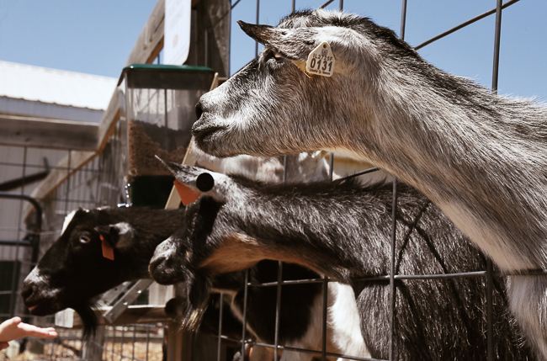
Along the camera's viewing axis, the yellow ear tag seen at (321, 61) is 47 inches out.
